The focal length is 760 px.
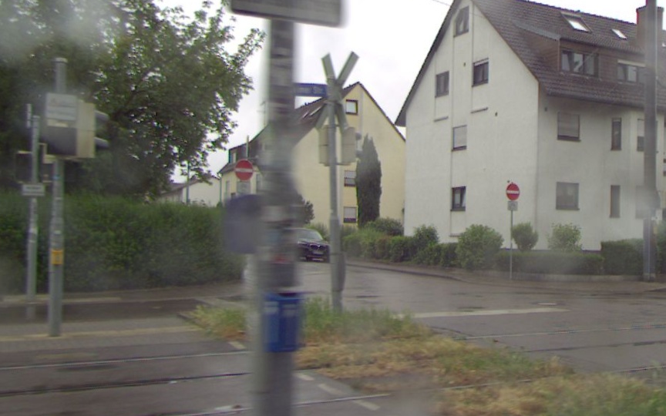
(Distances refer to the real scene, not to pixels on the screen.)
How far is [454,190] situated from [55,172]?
74.0 feet

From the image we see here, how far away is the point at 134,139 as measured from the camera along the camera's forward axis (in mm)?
21953

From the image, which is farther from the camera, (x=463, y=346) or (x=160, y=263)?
(x=160, y=263)

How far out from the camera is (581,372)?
777 cm

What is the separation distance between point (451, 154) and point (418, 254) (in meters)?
5.95

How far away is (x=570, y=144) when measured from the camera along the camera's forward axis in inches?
1208

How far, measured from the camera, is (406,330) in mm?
10976

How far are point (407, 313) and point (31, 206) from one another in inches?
345

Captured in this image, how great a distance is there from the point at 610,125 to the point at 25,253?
24.1m

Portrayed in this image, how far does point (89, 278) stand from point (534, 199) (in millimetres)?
18244

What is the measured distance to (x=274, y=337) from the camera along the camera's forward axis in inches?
412

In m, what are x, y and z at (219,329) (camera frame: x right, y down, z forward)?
(-1.56, 1.64, 10.83)

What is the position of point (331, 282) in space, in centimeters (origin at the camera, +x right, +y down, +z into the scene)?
(0, 111, 1183)

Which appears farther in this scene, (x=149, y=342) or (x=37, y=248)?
(x=37, y=248)

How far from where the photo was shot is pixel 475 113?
33.8 meters

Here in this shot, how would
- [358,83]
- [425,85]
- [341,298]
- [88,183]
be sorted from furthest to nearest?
1. [425,85]
2. [88,183]
3. [341,298]
4. [358,83]

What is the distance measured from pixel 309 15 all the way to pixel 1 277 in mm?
16429

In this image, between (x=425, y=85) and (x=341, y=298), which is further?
(x=425, y=85)

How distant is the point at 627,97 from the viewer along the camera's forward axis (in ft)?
100

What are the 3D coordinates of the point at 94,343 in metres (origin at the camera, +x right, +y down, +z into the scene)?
(-3.03, 1.68, 10.15)

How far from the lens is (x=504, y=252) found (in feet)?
86.6

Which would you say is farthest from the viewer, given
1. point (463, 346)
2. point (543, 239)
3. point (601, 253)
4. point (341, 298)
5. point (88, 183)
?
point (543, 239)

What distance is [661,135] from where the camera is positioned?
32.6 metres
